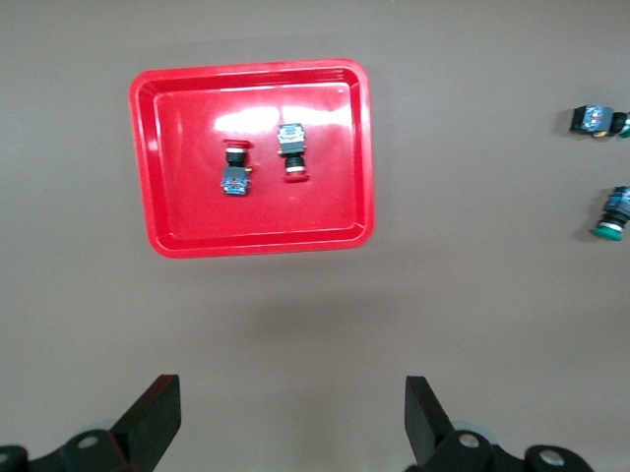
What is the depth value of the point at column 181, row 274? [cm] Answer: Roughly 59.5 cm.
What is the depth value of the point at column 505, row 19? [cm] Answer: Roughly 53.4 cm.
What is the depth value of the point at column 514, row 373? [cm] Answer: Roughly 62.9 cm.
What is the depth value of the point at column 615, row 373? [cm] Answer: Roughly 63.1 cm.
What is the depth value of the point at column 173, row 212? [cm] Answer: Roughly 57.7 cm.
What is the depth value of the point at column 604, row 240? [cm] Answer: Roughly 59.1 cm.
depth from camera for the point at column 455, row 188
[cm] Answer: Roughly 57.5 cm.
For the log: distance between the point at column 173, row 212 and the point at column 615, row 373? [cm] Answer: Roughly 76.4 cm.
